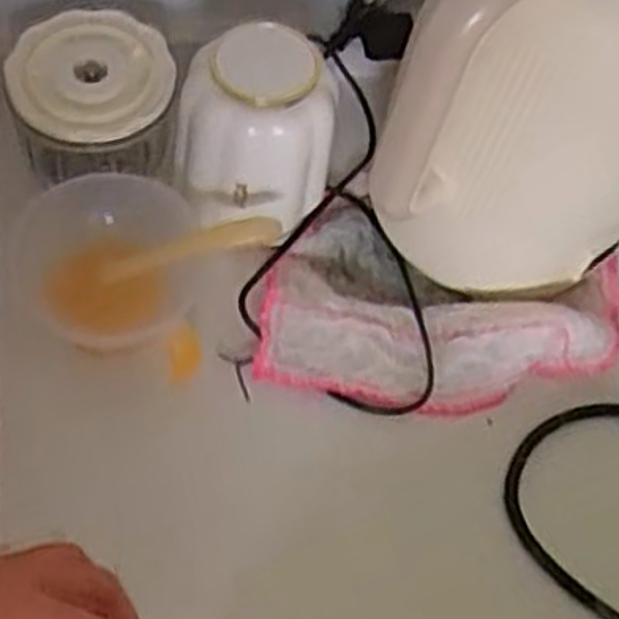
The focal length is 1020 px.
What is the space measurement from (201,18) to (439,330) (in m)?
0.246

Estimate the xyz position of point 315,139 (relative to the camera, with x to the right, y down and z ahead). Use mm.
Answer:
(3, -94, 560)

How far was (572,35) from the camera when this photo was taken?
43.2cm

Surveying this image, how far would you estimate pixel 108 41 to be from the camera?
57.9 centimetres

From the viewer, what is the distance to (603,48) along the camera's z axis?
0.434 meters

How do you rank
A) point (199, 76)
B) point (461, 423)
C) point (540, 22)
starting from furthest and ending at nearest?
1. point (461, 423)
2. point (199, 76)
3. point (540, 22)

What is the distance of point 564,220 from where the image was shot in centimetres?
52.6

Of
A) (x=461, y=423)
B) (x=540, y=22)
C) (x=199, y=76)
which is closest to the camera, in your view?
(x=540, y=22)

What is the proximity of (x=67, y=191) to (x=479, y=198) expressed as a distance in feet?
0.744

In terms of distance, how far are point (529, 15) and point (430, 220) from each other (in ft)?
0.472

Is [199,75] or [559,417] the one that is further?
[559,417]

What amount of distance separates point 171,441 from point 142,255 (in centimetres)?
10.2

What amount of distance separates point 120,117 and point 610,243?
0.278 meters

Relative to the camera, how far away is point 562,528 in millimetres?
563

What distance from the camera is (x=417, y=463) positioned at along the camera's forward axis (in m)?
0.573

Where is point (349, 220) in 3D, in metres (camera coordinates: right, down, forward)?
(0.023, -0.055, 0.620)

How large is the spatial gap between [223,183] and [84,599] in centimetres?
23.8

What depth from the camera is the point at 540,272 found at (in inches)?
22.62

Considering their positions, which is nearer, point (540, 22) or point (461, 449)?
point (540, 22)

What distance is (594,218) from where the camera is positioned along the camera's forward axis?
0.538 metres

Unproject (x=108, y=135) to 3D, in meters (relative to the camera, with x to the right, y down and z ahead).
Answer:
(-0.111, -0.096, 0.546)

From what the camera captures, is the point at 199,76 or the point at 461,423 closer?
the point at 199,76

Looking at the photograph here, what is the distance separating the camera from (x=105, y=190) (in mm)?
569
